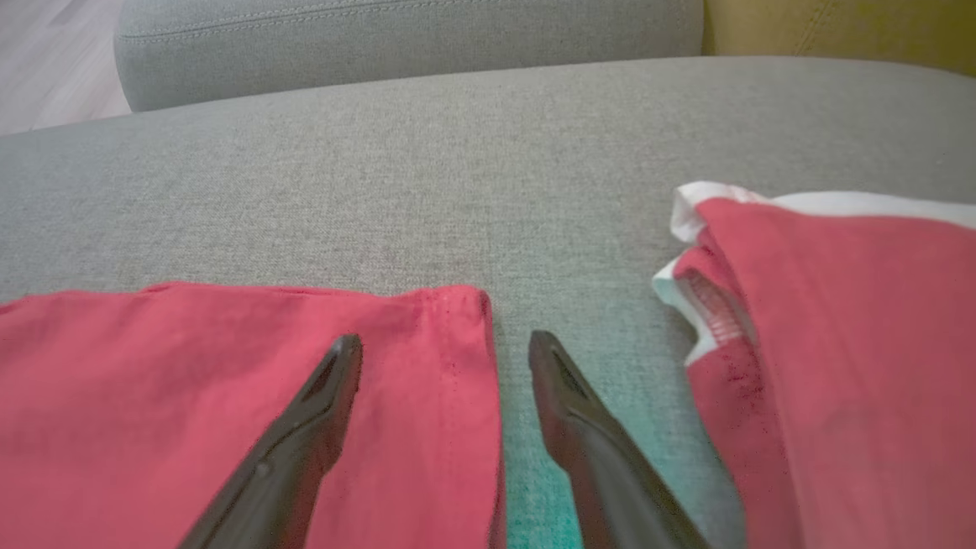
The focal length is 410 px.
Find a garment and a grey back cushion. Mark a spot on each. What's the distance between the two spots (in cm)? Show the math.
Garment: pixel (817, 284), depth ≈ 8.2 cm
Grey back cushion: pixel (223, 37), depth ≈ 34.6 cm
Offset across the image ≈ 34.9 cm
Depth offset = 34.6 - 8.2 = 26.4 cm
Straight-line distance = √(offset across the image² + depth offset²) = √(34.9² + 26.4²) = 43.8 cm
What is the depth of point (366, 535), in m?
0.094
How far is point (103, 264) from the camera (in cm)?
15.6
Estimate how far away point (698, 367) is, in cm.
9.9
